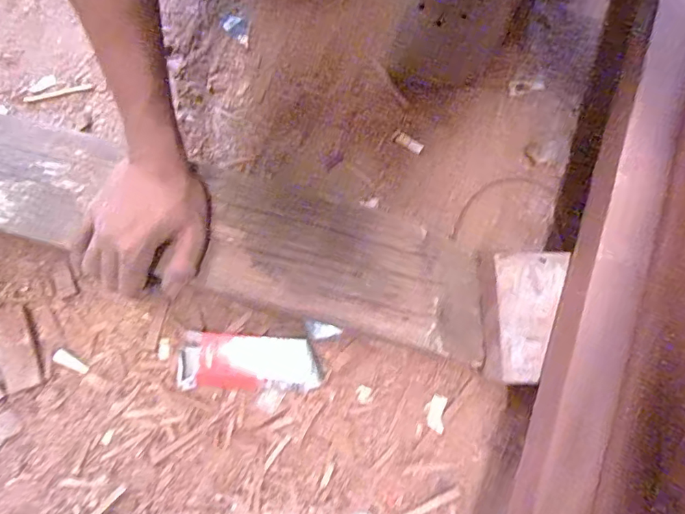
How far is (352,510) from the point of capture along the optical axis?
45.1cm

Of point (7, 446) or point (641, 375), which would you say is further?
point (7, 446)

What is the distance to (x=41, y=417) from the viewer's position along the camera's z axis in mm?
452

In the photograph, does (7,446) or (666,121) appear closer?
(666,121)

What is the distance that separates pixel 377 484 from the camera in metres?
0.455

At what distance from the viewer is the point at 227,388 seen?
466 mm

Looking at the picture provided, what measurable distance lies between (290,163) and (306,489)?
327mm

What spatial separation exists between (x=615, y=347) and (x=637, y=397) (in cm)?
3.7

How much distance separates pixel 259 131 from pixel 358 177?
0.388 ft

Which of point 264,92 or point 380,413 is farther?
point 264,92

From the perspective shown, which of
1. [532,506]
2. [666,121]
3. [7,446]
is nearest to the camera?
[532,506]

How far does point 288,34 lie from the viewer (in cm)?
54.2

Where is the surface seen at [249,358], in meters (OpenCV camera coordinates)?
(-0.089, 0.097, 0.448)

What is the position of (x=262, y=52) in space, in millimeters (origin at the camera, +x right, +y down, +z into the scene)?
(-91, -231, 532)

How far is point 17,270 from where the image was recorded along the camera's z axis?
1.573 feet

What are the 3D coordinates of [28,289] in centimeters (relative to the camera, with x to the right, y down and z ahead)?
(-32.9, 3.4, 47.6)

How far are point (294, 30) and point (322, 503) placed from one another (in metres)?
0.502

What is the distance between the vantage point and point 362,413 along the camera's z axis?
46.4cm

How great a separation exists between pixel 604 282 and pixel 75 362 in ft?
1.589

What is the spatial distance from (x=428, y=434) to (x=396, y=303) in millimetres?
151

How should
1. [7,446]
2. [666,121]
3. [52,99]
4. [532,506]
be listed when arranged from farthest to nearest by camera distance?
[52,99] > [7,446] > [666,121] > [532,506]

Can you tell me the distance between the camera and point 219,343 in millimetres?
449

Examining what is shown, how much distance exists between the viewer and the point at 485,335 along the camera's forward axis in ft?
1.520
